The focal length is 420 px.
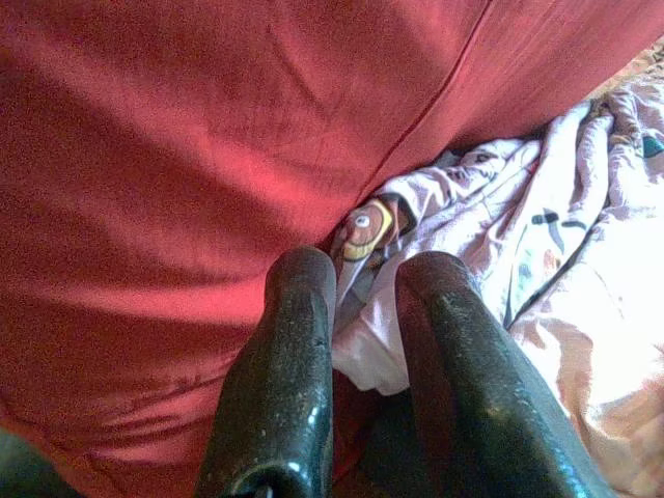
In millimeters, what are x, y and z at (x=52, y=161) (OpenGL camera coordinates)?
(-85, 27, -128)

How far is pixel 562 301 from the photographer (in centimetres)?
39.7

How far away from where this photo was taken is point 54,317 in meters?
0.187

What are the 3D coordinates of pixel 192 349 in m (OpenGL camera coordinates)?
(-0.095, -0.067, -0.287)

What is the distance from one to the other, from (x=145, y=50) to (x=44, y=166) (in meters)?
0.048

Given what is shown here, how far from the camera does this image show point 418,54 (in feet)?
0.637

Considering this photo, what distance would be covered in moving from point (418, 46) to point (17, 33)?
15.0cm

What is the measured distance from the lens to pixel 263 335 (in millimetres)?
68

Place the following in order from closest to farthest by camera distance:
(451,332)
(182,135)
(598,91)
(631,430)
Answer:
(451,332) < (182,135) < (631,430) < (598,91)

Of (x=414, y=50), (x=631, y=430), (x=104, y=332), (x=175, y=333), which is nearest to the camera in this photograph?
(x=414, y=50)

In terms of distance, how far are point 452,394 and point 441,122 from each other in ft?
0.893

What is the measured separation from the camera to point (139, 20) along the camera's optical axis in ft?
0.362

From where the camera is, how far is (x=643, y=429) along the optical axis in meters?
0.320

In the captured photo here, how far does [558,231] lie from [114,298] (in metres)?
0.423

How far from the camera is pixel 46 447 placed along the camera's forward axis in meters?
0.314

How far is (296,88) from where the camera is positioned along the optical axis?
16.3cm

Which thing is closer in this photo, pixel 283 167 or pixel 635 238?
pixel 283 167

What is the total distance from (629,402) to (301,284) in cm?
37.5

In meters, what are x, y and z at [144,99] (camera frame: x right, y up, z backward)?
(-0.057, 0.047, -0.128)

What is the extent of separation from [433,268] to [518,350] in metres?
0.028

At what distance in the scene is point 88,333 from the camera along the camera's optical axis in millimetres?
210

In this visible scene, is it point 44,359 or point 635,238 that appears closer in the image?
point 44,359

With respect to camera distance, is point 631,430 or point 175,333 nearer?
point 175,333
